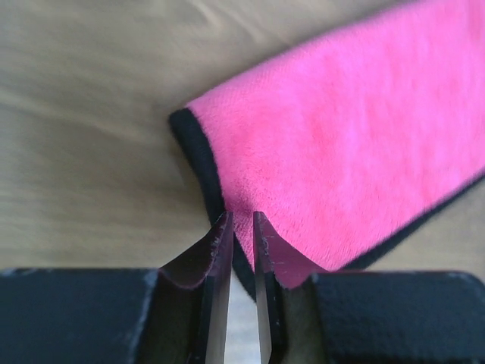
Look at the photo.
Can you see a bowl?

No

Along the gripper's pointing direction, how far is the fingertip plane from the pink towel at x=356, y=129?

5.1 cm

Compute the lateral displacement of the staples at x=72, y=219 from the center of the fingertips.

Staples not found

